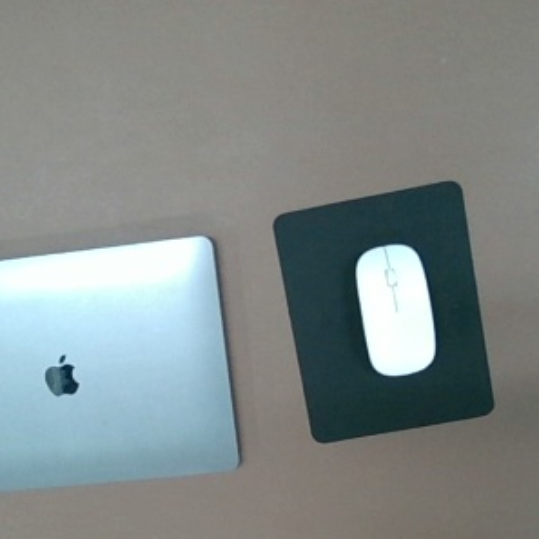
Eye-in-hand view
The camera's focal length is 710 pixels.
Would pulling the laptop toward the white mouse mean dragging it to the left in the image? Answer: no
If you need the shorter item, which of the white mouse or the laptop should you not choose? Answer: the laptop
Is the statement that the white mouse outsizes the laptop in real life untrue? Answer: yes
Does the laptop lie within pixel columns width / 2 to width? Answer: no
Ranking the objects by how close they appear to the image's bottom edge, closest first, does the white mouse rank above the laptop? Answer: no
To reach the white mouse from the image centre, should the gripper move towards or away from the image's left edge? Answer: away from
